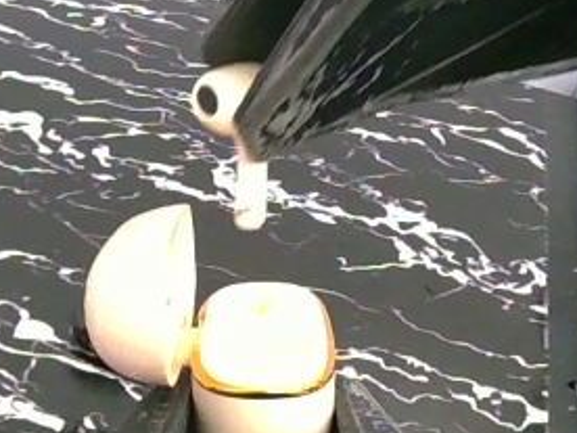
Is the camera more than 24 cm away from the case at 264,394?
No.
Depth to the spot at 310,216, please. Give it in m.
0.503 m.
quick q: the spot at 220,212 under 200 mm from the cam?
No.
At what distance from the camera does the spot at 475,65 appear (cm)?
15.4 cm.
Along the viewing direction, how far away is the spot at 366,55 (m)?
0.143 m.
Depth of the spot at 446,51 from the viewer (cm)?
15.2 cm.
